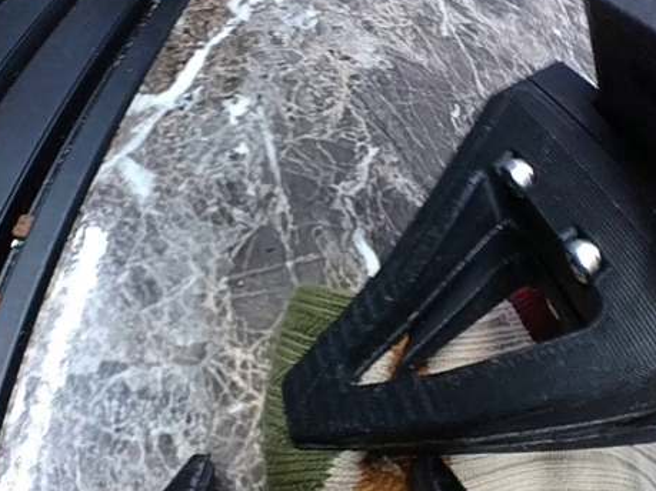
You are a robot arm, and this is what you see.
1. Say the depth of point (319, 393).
It's 0.092 m away.
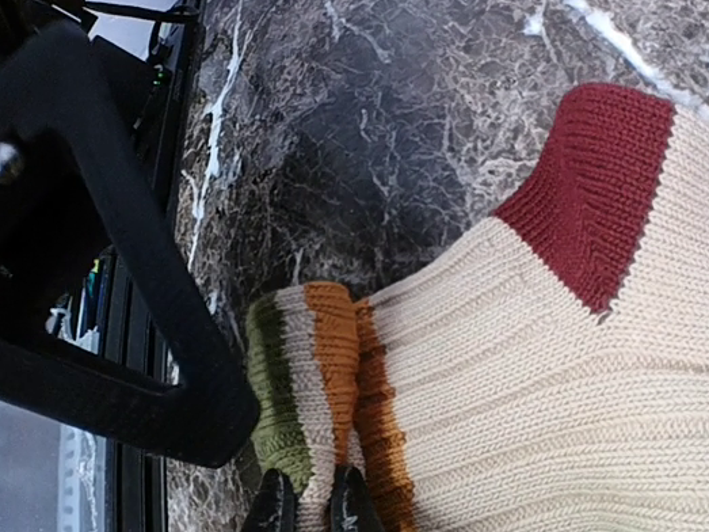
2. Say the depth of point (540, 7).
It's 0.110 m away.
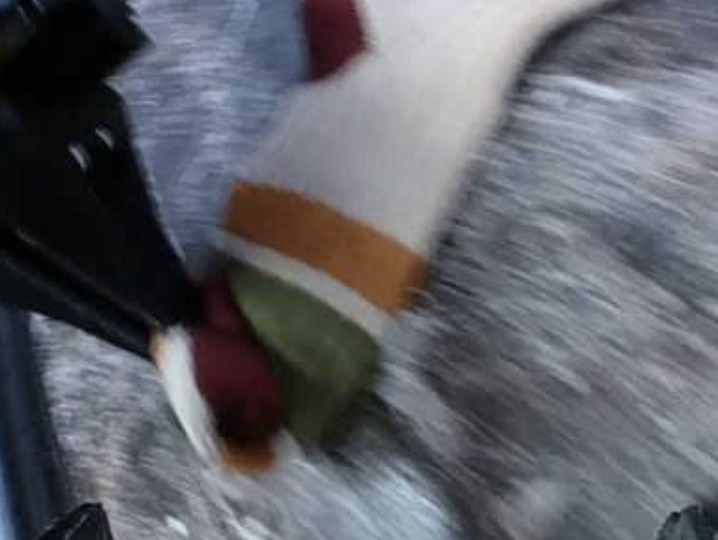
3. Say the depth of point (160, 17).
It's 0.320 m away.
